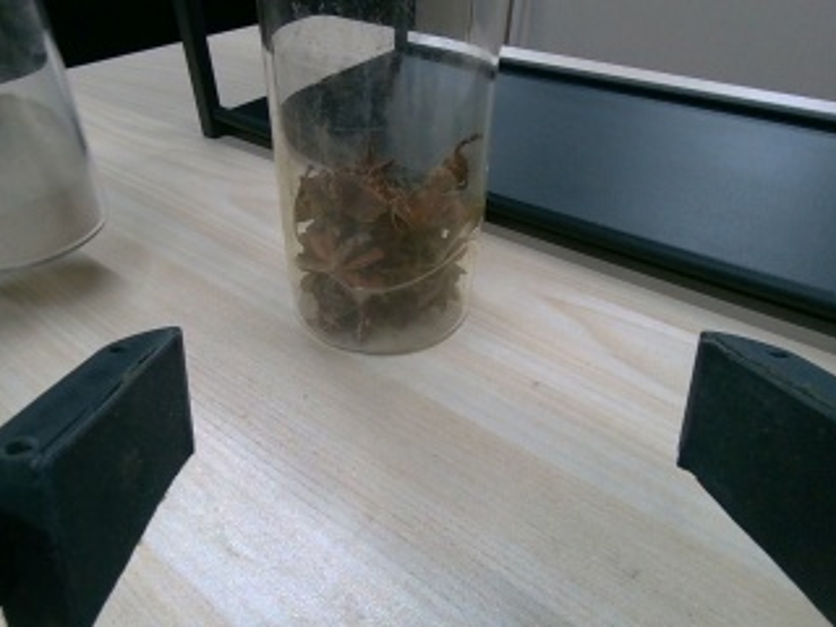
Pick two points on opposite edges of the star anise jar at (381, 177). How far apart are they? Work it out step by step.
Actual span ~ 6.3 cm
Endpoints: (278, 177), (487, 177)
Apparent span = 487 - 278 = 209 px
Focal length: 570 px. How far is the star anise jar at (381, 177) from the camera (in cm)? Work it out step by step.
Depth = focal length * actual span / apparent span = 570 * 6.3 / 209 = 17.2 cm
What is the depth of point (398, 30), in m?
0.14
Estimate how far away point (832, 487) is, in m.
0.06
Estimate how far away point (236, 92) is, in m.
0.41
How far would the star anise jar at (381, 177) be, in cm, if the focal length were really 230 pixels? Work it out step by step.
Depth = focal length * actual span / apparent span = 230 * 6.3 / 209 = 6.9 cm
